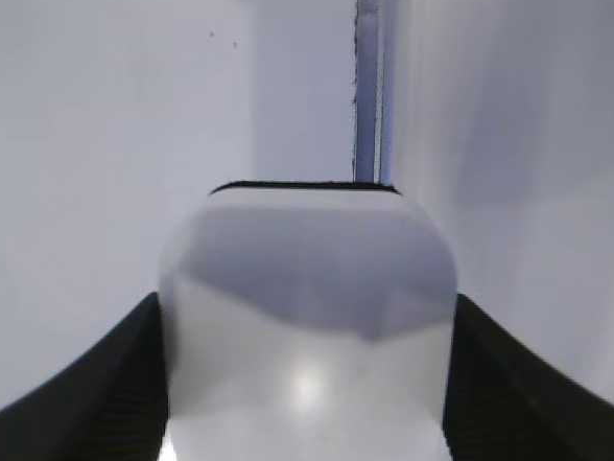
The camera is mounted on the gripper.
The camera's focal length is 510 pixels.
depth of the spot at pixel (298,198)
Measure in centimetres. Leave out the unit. 10
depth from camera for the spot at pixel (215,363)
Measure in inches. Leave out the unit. 4
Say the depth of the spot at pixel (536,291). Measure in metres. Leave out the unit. 0.29
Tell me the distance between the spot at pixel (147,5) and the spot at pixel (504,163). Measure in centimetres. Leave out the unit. 19
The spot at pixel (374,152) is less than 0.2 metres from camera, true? No.
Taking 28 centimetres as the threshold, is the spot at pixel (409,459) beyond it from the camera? No.
